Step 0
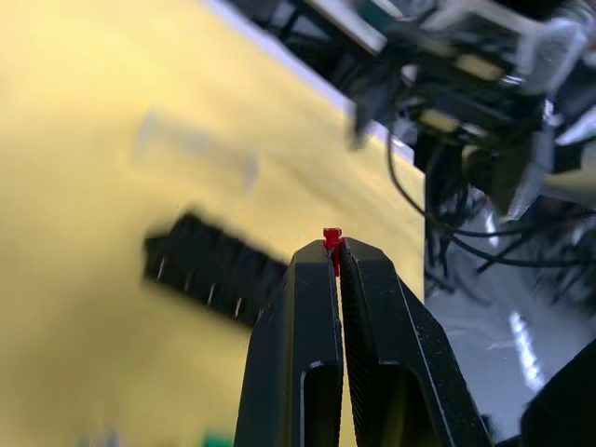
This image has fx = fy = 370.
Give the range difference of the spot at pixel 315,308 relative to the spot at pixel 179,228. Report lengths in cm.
-14.4 centimetres
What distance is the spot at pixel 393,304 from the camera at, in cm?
6.7 centimetres
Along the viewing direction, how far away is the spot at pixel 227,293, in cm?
20.4 centimetres
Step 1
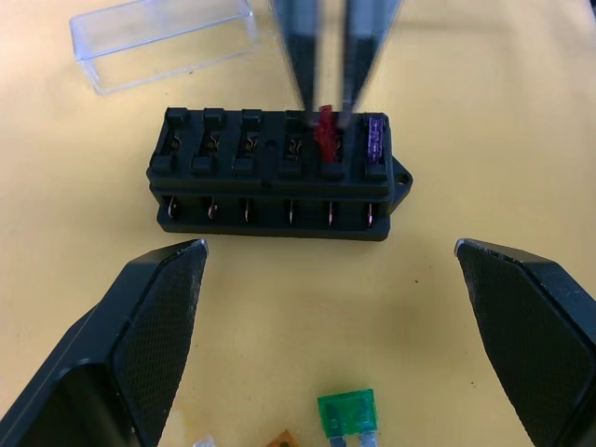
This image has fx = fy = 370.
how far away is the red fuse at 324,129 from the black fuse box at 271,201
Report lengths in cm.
3.0 centimetres
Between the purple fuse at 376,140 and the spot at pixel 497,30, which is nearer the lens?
the purple fuse at 376,140
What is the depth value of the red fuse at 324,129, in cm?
12.4 centimetres
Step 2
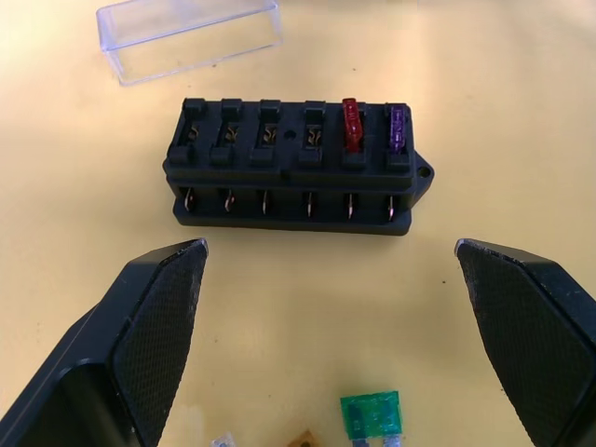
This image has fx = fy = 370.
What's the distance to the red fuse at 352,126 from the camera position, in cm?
12.5 centimetres
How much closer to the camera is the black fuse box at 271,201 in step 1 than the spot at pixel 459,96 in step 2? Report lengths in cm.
3.5 centimetres
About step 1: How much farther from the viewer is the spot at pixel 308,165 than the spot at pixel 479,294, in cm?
3.4 centimetres
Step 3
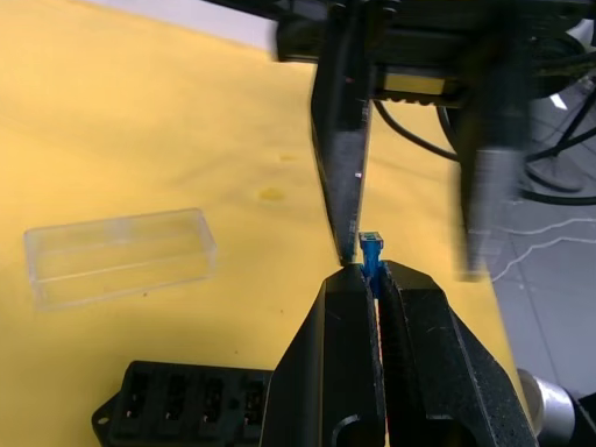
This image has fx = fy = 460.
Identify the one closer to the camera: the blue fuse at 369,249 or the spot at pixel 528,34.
the blue fuse at 369,249
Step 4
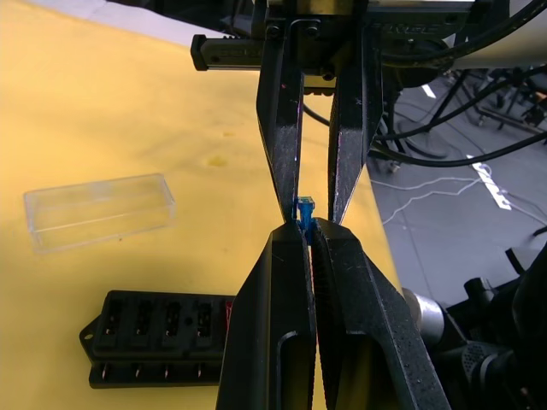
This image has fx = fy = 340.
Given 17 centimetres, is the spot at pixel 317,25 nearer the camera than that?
yes
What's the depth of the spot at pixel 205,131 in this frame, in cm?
35.2 centimetres
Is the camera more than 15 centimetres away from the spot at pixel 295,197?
no
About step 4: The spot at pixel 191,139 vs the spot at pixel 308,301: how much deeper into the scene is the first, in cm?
27.1 centimetres
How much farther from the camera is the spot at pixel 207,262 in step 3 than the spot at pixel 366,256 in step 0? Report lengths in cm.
19.2 centimetres
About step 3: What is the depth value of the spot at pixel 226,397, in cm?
19.2 centimetres
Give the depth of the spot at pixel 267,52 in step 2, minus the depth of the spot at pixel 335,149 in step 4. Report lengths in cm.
8.0 centimetres
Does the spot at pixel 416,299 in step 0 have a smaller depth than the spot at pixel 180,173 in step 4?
yes
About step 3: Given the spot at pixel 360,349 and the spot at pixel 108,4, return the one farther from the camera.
the spot at pixel 108,4
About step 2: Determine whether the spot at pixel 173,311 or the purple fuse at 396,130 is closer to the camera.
the spot at pixel 173,311
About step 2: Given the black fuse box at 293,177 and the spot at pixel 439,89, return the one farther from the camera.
the spot at pixel 439,89
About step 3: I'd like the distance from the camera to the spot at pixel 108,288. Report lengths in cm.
24.4 centimetres
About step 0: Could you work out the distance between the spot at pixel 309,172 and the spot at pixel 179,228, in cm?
19.5 centimetres
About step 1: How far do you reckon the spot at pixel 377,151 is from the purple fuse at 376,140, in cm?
0.5 centimetres
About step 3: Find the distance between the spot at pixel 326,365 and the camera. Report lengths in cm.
6.5 centimetres
